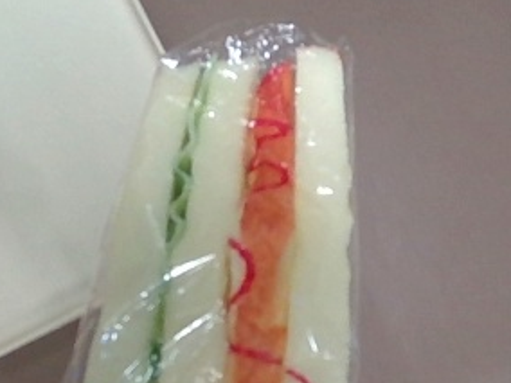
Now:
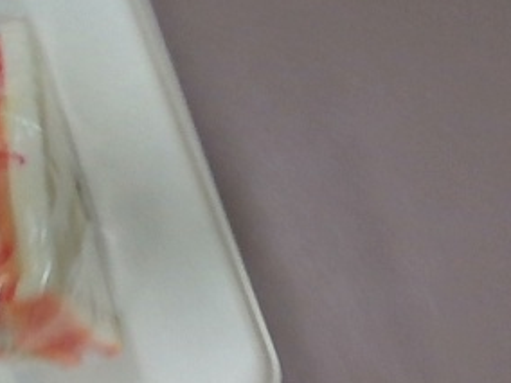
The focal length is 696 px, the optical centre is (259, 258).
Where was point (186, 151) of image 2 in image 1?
[146, 37]
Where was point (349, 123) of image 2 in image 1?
[265, 1]
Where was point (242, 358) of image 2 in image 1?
hidden
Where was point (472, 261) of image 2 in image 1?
[374, 96]
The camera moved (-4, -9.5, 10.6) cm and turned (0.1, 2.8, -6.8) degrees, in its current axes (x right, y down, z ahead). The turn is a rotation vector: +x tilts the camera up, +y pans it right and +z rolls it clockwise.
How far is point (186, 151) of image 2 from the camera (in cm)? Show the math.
Match in image 1: (146, 37)
Lens distortion: small
Without the rotation = (146, 37) rotated by (-0.1, -2.8, 6.8) degrees = (138, 23)
Disparity in y = 23 - 151 = -128 px
Pixels from centre = 23 - 258 = -235 px
Depth = (focal length · move down - pixels from centre · move ahead) / disparity = (696 · (-9.5) - (-235) · 10.6) / (-128) = (-6612 - (-2491)) / (-128) = -4121 / (-128) = 32.2 cm
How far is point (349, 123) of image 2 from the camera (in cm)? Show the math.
Match in image 1: (265, 1)
Lens distortion: small
Without the rotation = (265, 1) rotated by (-0.1, -2.8, 6.8) degrees = (261, 3)
Disparity in y = 3 - 123 = -120 px
Pixels from centre = 3 - 258 = -255 px
Depth = (focal length · move down - pixels from centre · move ahead) / disparity = (696 · (-9.5) - (-255) · 10.6) / (-120) = (-6612 - (-2703)) / (-120) = -3909 / (-120) = 32.6 cm
